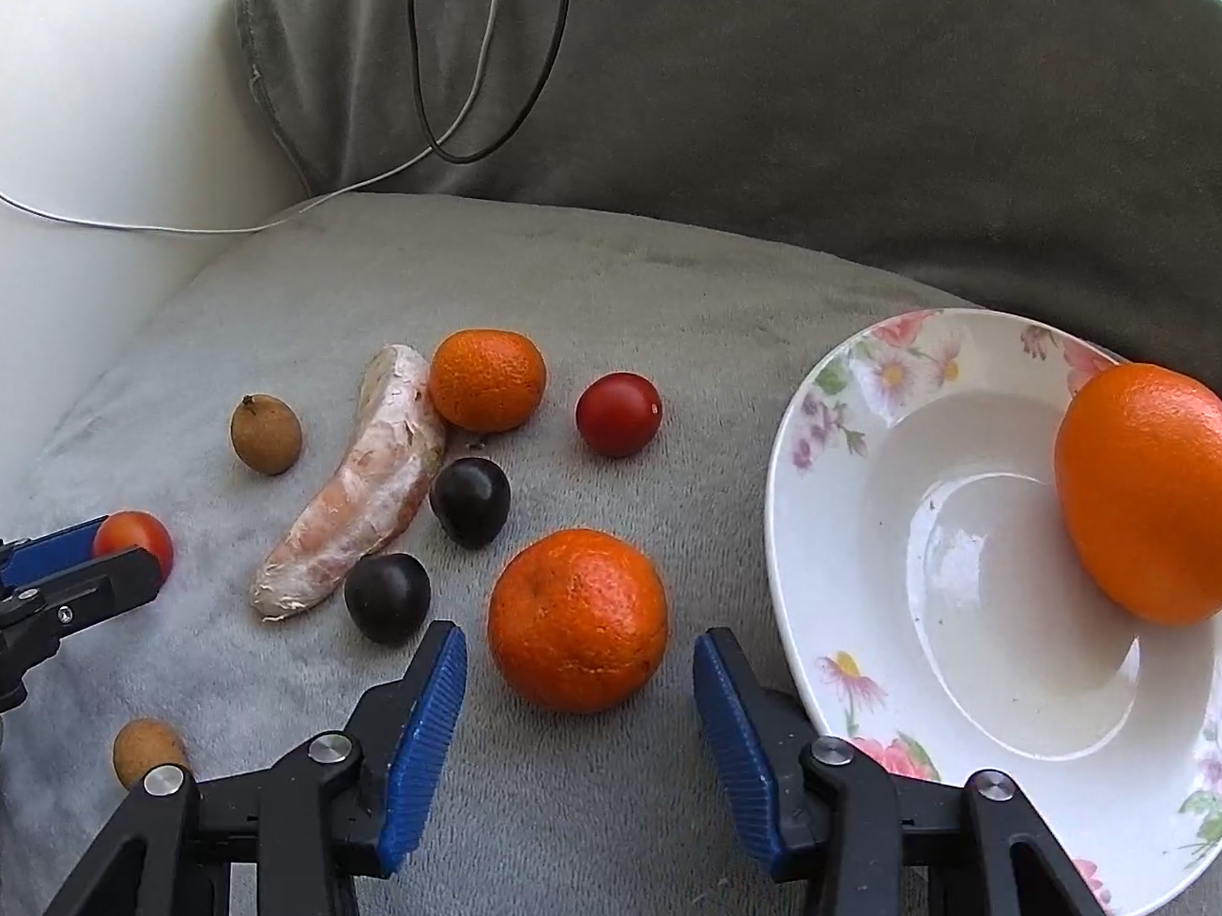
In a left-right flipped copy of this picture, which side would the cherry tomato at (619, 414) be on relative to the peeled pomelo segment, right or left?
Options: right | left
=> left
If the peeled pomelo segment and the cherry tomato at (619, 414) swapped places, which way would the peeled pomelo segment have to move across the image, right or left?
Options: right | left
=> right
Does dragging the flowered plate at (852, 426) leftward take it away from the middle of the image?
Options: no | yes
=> no
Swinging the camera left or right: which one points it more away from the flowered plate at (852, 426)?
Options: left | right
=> left
